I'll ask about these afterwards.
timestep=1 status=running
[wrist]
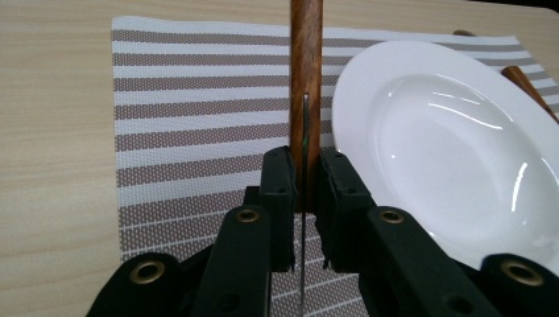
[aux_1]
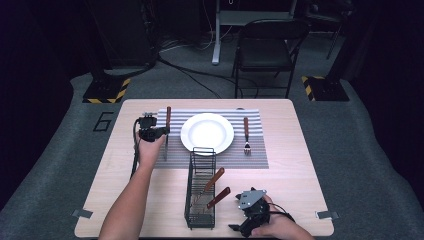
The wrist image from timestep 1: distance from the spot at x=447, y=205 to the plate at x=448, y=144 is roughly 2.2 inches
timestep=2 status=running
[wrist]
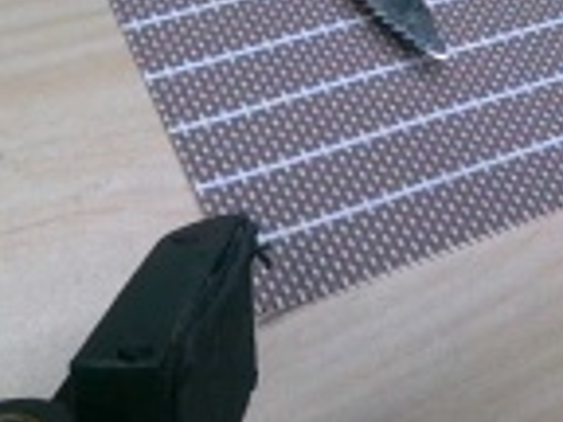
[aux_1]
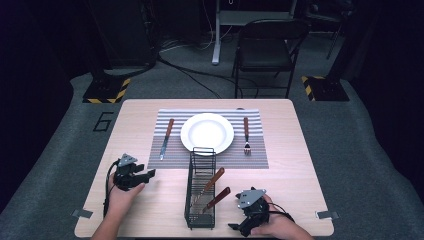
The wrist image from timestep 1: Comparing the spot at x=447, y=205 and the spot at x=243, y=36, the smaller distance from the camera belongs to the spot at x=447, y=205.
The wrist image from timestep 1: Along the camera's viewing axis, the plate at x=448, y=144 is 9.0 inches out.
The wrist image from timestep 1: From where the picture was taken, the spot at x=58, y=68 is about 7.2 inches away.
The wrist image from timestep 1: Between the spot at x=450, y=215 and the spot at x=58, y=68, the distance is 11.0 inches.
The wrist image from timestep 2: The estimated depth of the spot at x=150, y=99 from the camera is 6.0 inches.
